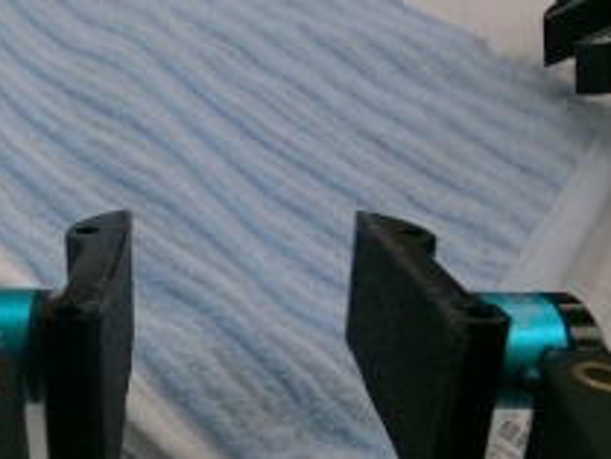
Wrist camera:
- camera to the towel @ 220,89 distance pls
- ~9.2 inches
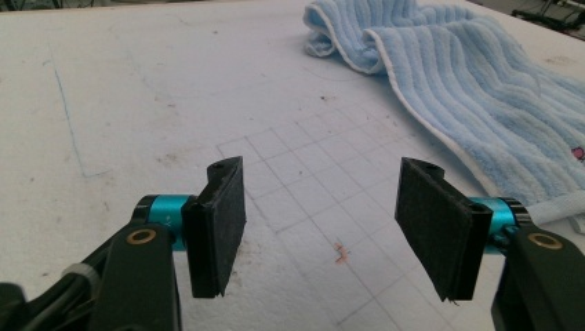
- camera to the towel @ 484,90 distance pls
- ~11.1 inches
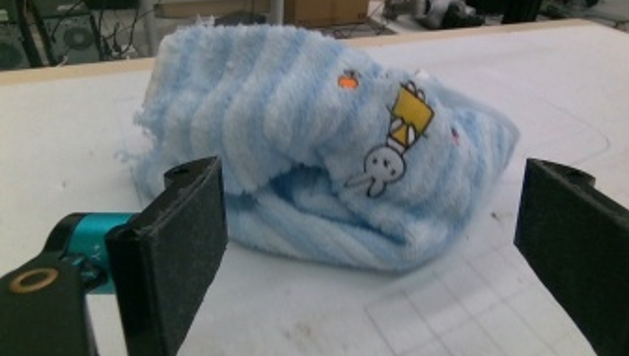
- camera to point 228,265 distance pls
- ~7.3 inches
